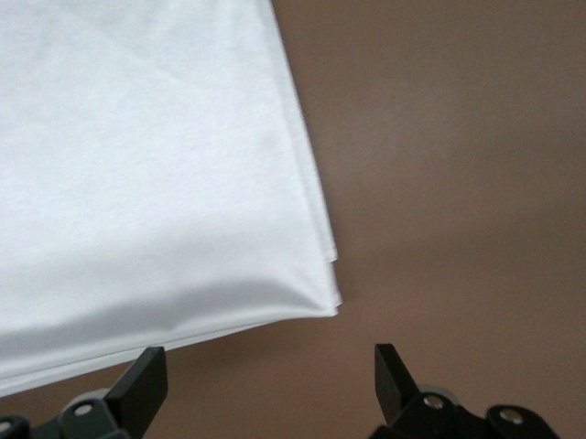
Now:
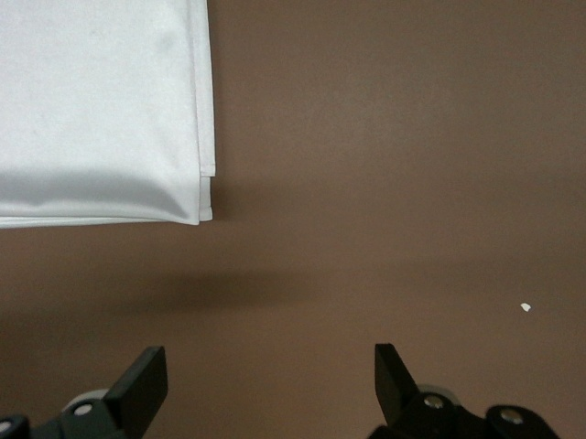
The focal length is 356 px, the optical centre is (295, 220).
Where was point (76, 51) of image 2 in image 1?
[180, 170]
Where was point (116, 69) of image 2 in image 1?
[222, 178]
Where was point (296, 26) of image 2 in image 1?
[386, 93]
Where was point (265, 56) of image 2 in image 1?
[362, 129]
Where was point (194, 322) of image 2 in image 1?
[341, 412]
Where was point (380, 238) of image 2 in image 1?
[515, 282]
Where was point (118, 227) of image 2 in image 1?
[247, 331]
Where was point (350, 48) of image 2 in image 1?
[443, 101]
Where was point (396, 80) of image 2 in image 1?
[497, 121]
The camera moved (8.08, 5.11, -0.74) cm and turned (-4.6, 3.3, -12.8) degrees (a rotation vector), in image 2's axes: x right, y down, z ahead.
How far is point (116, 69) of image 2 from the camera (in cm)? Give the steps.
Match in image 1: (222, 178)
Lens distortion: small
Without the rotation = (222, 178) rotated by (4.6, -3.3, 12.8) degrees = (214, 130)
Shift in x = 214 − 116 = 98 px
Pixels from centre = 214 − 295 = -81 px
Depth = (focal length × move right − pixels from centre × move ahead) / shift = (356 × 8.08 − (-81) × (-0.74)) / 98 = (2876.48 − 59.94) / 98 = 2816.54 / 98 = 28.7 cm
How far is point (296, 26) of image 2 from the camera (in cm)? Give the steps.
Match in image 1: (386, 93)
Lens distortion: small
Without the rotation = (386, 93) rotated by (4.6, -3.3, 12.8) degrees = (396, 84)
Shift in x = 396 − 296 = 100 px
Pixels from centre = 396 − 295 = 101 px
Depth = (focal length × move right − pixels from centre × move ahead) / shift = (356 × 8.08 − 101 × (-0.74)) / 100 = (2876.48 − (-74.74)) / 100 = 2951.22 / 100 = 29.5 cm
